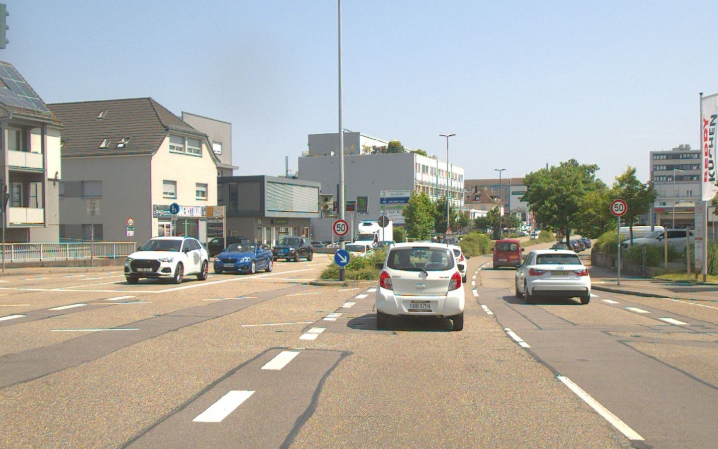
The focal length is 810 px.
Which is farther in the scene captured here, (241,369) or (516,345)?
(516,345)

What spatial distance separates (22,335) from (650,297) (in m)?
17.7

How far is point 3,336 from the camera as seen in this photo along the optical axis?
12.9m

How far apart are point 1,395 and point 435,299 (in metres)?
7.50

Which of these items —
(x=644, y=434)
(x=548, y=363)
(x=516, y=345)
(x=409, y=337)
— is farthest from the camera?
(x=409, y=337)

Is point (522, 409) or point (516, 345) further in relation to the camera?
point (516, 345)

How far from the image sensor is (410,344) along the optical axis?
12401 mm

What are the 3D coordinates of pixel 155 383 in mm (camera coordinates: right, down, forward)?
(-2206, 1644, 8829)

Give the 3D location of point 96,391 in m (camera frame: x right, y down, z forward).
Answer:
(-2.70, 1.64, 8.41)

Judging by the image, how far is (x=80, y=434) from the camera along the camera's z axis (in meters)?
6.50

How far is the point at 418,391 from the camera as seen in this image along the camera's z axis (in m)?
8.48

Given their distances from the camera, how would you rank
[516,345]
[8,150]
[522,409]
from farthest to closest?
[8,150] > [516,345] > [522,409]

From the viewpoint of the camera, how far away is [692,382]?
9209 mm

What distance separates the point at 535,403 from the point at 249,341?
5822mm

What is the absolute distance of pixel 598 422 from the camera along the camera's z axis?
7.12 m

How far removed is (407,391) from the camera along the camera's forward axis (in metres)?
8.50

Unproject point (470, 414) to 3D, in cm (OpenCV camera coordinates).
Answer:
(102, 165, 736)

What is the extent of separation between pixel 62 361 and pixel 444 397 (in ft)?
16.9

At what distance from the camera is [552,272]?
20852 millimetres

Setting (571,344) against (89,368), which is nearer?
(89,368)

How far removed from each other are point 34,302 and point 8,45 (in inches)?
272

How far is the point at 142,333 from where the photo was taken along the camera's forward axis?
531 inches

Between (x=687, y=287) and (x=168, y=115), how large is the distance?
50089mm
